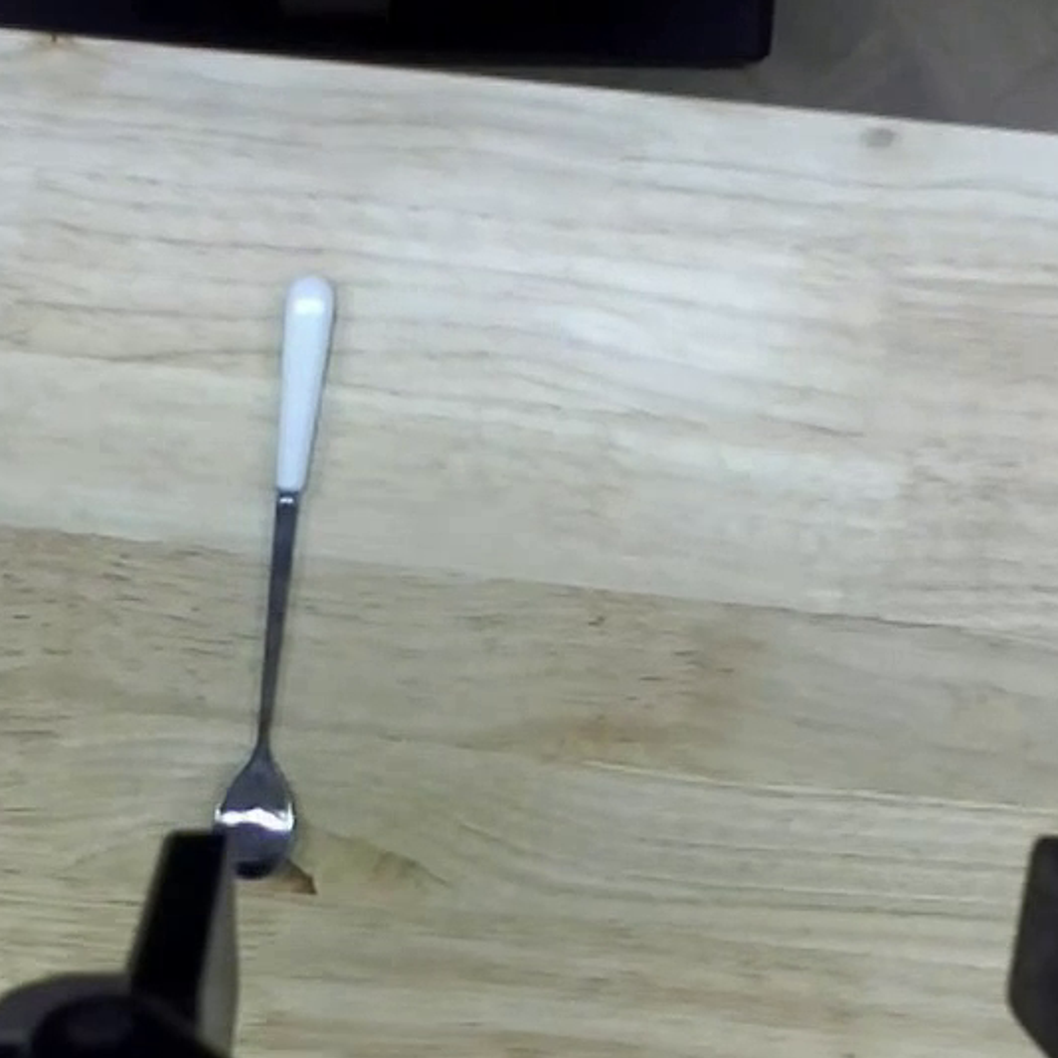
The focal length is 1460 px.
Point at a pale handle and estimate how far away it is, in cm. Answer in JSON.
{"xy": [315, 297], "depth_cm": 41.1}
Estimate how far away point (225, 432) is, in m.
0.42
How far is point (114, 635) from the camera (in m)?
0.44
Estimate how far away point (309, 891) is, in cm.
44.8
